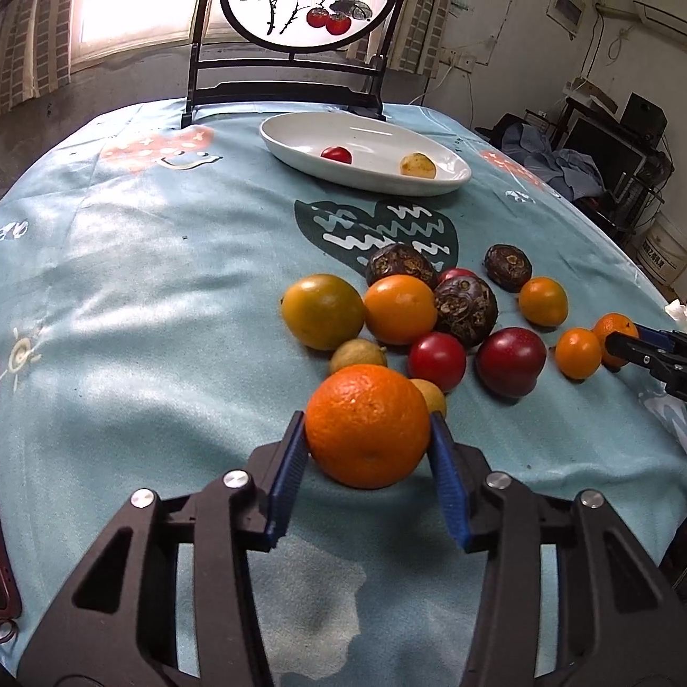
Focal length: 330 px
width of the big orange at x=367, y=423: 4.2 centimeters
